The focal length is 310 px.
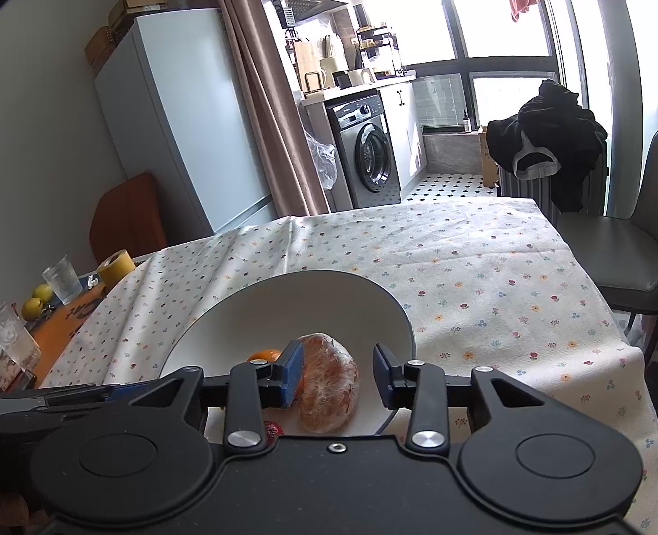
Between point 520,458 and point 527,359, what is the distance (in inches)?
7.43

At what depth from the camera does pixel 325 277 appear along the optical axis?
289 millimetres

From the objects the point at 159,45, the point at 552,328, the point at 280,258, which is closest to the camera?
the point at 552,328

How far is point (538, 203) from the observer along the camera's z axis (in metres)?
0.954

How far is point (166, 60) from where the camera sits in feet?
2.560

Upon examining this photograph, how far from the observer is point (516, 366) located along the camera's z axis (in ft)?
0.624

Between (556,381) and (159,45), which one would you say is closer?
(556,381)

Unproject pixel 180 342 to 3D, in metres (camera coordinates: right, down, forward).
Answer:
(-0.138, 0.069, 0.261)

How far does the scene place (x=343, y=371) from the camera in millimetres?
203

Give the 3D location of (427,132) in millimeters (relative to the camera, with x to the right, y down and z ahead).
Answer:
(887, -1224, 2558)

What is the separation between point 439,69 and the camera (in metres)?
2.161

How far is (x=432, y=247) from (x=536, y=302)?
0.469 ft

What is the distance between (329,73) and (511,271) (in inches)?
77.57

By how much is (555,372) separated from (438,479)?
183 millimetres

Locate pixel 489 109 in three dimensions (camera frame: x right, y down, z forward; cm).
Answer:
(135.2, -135.4, 216.4)

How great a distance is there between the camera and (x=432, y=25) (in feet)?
6.384

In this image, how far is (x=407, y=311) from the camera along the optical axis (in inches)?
10.91

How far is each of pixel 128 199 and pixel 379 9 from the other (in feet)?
8.473

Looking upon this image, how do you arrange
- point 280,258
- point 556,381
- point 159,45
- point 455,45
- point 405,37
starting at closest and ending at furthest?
point 556,381 → point 280,258 → point 159,45 → point 455,45 → point 405,37

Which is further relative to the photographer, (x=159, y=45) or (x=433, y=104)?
(x=433, y=104)

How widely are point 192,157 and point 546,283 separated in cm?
105.1

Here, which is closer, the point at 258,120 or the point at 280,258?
the point at 280,258

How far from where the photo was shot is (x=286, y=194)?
1291mm
